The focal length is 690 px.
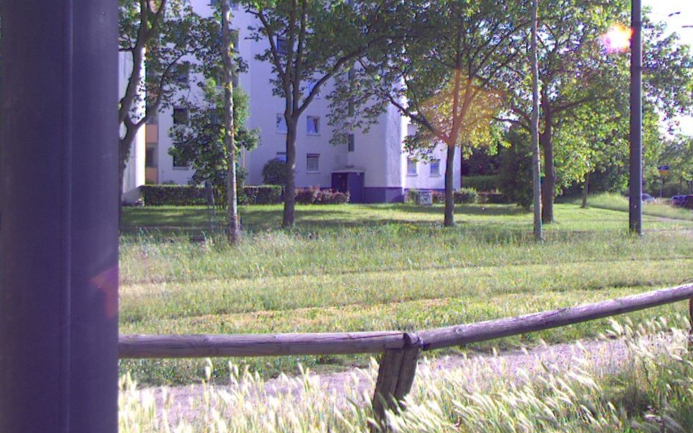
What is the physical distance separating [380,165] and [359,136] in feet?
9.66

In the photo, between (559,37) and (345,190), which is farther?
(345,190)

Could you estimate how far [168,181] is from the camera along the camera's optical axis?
1610 inches

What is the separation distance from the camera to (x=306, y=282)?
30.6 ft

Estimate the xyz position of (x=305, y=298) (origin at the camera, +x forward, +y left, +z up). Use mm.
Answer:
(8485, 506, -950)

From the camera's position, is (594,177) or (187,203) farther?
(594,177)

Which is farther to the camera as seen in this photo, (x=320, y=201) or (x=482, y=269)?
(x=320, y=201)

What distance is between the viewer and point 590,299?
800 cm

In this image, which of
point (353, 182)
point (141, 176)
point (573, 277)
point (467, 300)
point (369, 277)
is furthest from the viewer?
point (353, 182)

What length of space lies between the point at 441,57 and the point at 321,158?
18.5 metres

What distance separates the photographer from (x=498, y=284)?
989 centimetres

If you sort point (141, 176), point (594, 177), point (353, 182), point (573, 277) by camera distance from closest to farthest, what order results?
point (573, 277) → point (141, 176) → point (353, 182) → point (594, 177)

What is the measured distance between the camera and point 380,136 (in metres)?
51.5

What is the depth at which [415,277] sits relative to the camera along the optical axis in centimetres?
987

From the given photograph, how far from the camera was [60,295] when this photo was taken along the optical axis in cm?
782

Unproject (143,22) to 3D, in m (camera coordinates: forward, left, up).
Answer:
(20.97, 6.25, 5.72)

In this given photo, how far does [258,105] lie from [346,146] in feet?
26.9

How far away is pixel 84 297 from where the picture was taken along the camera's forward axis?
8.05 meters

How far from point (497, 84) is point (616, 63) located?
26.9 feet

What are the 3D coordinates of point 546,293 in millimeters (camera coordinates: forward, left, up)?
(8962, -2544, -949)

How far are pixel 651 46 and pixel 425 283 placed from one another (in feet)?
90.8

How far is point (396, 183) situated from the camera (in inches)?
2066

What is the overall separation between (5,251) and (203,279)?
313 cm
